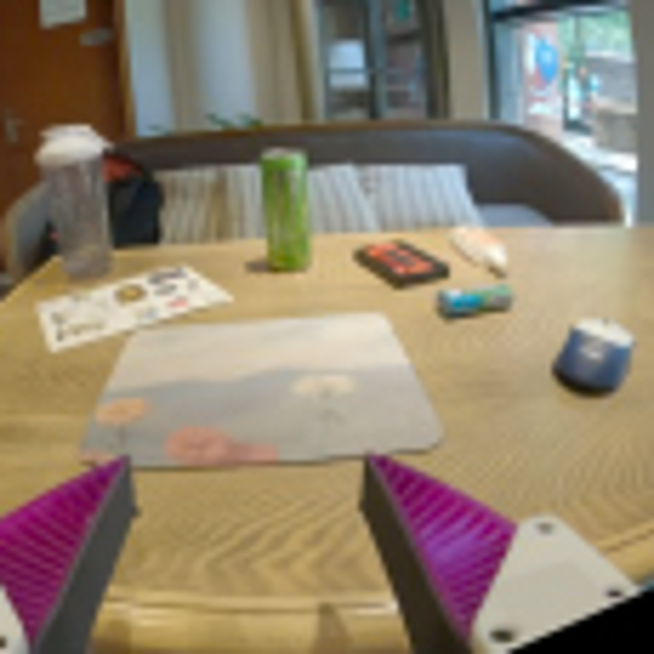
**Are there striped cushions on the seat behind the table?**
Yes, there are.

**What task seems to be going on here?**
Handling tabletop objects with a gripper

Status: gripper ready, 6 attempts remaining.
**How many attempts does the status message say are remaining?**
6 attempts

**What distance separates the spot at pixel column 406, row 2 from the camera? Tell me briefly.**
Estimated at 2.51 m.

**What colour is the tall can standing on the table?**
Green

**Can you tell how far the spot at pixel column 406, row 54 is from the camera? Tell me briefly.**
Roughly 2.66 m.

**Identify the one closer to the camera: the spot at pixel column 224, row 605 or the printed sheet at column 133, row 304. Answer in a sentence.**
The spot at pixel column 224, row 605 is the nearer one.

